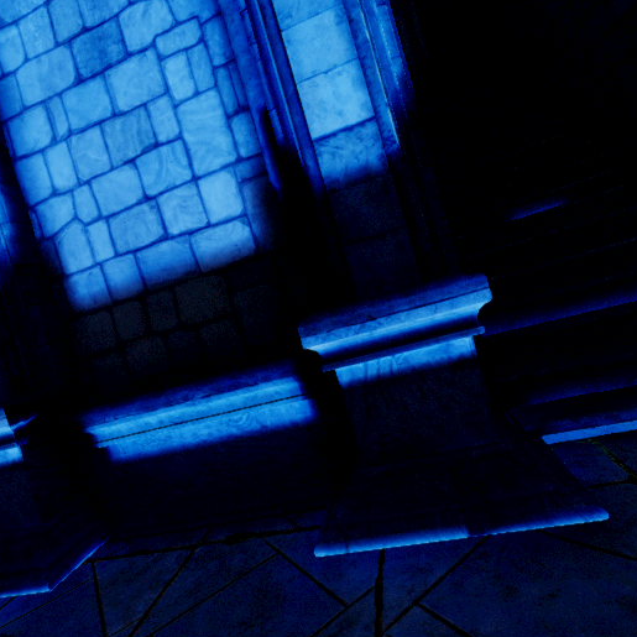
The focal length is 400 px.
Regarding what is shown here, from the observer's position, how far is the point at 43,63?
119 inches

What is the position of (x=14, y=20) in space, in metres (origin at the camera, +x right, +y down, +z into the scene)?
(-2.42, -2.37, 3.05)

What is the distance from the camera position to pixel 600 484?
2.04m

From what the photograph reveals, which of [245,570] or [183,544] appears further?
[183,544]

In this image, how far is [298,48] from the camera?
230 centimetres

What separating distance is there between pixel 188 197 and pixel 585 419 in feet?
10.0

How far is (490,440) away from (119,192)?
3.07 m

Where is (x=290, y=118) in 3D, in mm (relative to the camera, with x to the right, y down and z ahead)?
(-178, -1226, 2403)

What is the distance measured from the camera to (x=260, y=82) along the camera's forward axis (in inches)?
99.7

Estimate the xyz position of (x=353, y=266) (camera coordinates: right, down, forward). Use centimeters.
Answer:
(20, -31, 237)

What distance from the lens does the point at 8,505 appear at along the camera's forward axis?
278cm

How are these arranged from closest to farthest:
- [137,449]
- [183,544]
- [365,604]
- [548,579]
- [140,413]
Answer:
[548,579]
[365,604]
[183,544]
[140,413]
[137,449]

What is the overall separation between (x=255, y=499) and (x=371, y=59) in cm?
283

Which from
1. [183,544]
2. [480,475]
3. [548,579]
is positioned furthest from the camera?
[183,544]

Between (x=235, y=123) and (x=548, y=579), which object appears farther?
(x=235, y=123)

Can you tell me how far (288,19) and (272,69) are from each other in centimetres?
28

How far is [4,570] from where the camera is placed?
8.54 ft

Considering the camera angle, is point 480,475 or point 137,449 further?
point 137,449

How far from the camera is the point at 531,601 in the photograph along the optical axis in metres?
1.49

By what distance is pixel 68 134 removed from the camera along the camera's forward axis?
305cm

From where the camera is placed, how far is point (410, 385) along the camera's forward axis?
216cm

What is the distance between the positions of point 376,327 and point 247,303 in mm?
1195

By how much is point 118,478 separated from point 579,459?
3.17 metres
